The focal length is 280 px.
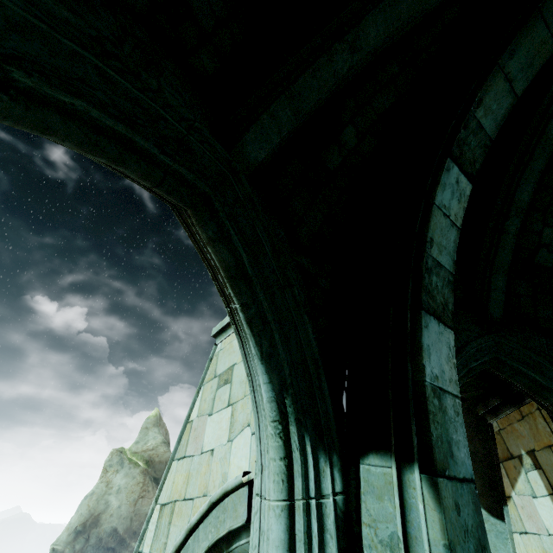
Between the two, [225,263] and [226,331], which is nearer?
[225,263]

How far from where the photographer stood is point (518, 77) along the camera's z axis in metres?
2.28

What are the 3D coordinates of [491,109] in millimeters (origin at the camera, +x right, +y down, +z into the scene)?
(1773, -1381, 2283)

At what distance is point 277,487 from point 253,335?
80 cm

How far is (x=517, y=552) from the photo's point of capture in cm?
418

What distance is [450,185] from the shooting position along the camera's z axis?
2189 millimetres

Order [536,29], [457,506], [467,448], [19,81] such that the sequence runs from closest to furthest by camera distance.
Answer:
[19,81] → [457,506] → [467,448] → [536,29]

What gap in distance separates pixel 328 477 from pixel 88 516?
1810 inches

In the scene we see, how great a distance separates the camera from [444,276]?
204cm

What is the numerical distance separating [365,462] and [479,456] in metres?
5.21

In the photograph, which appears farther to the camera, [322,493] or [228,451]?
[228,451]

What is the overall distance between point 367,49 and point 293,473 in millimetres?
2822

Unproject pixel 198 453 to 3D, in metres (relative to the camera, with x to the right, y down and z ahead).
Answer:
(-0.88, 1.99, 3.11)

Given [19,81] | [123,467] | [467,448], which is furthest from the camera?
[123,467]

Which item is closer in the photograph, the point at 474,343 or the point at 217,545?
the point at 217,545

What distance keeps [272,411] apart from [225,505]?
51.7 inches

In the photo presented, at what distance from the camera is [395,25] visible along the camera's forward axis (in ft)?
6.67

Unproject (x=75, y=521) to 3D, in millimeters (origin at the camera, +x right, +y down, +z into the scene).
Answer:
(-23057, 28115, 31734)

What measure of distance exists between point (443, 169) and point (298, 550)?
2582 millimetres

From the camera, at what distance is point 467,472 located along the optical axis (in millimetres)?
1501

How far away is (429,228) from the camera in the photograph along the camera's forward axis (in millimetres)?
2021

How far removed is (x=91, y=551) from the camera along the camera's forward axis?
3027 cm

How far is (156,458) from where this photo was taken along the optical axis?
38750mm
